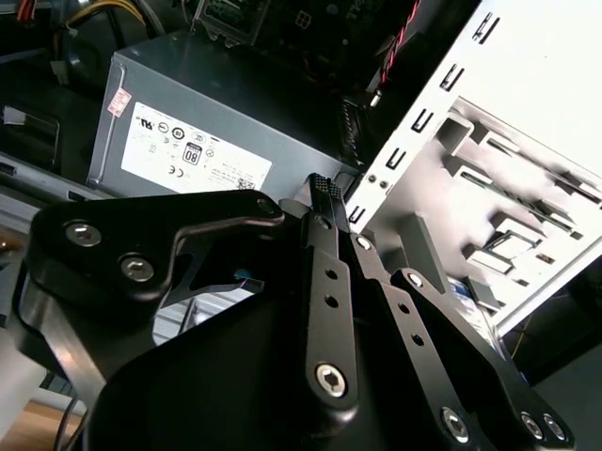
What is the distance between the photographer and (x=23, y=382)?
37.8 cm

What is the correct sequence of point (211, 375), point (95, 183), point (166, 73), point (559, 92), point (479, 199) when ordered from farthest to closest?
point (479, 199) → point (559, 92) → point (95, 183) → point (166, 73) → point (211, 375)

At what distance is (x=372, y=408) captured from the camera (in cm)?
7.2

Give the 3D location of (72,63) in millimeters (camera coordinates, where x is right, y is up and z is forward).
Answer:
(-198, 140, 321)

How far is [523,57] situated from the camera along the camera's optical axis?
315 millimetres

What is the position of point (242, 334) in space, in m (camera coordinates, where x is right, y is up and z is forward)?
(-0.012, -0.023, 0.075)

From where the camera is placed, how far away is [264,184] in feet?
0.703

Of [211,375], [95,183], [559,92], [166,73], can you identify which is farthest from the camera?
[559,92]

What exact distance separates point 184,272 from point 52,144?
168mm

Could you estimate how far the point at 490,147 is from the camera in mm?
328

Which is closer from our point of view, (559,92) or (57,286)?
(57,286)

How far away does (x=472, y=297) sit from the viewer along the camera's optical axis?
1.378 feet

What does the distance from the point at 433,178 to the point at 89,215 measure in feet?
1.137

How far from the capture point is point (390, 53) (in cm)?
16.8

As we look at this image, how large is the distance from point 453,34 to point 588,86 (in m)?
0.251

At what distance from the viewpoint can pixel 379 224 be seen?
15.95 inches

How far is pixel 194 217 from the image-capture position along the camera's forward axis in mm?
93

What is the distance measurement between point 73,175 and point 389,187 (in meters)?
0.188

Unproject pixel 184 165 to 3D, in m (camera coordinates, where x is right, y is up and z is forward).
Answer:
(-0.065, 0.033, 0.210)

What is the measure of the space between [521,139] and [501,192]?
52mm

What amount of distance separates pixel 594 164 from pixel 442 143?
6.55 inches

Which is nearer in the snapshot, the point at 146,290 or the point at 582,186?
the point at 146,290

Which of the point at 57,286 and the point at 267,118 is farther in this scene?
the point at 267,118
